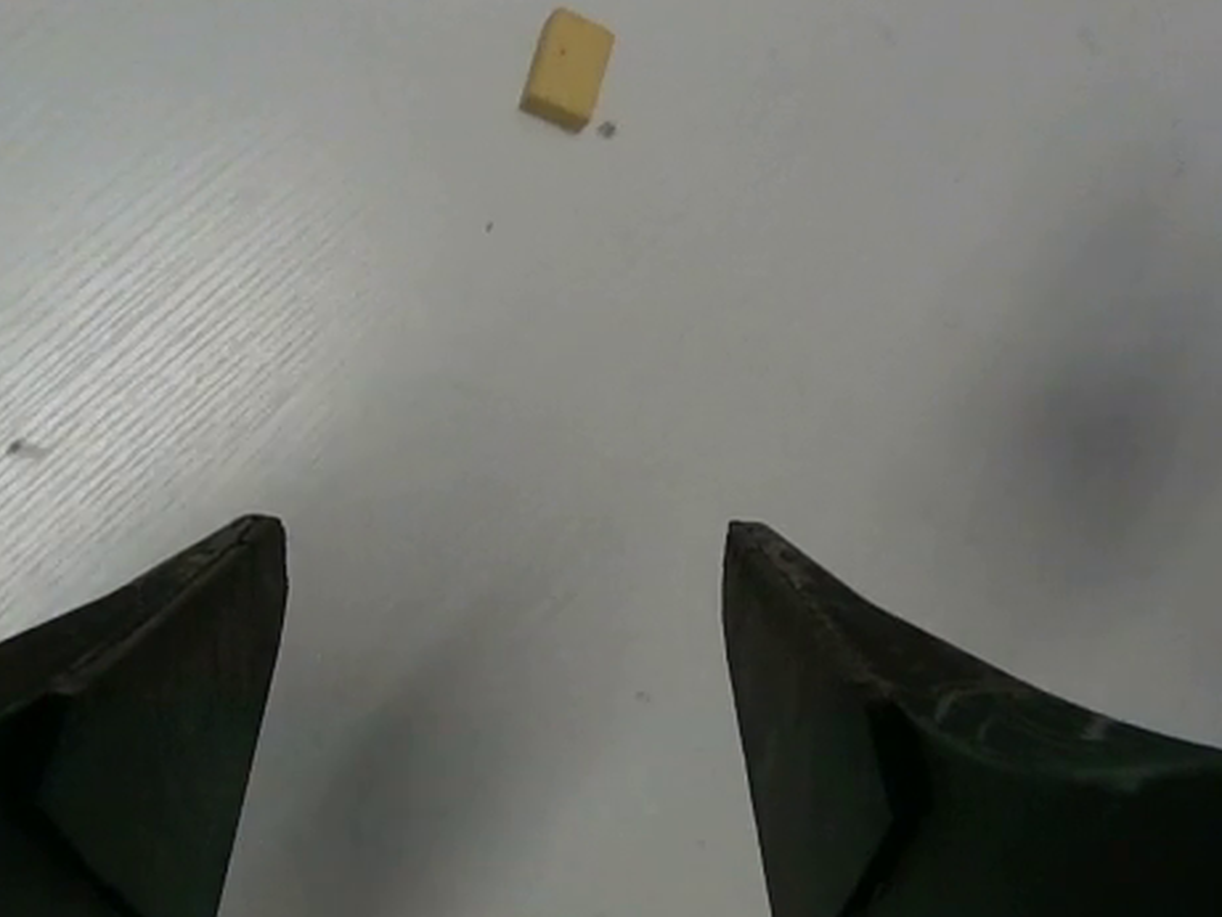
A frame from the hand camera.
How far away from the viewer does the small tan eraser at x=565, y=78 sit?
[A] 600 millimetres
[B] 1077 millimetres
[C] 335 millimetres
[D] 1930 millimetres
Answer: C
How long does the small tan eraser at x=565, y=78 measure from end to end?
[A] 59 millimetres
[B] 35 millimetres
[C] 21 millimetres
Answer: B
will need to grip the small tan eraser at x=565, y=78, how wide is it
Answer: 22 millimetres
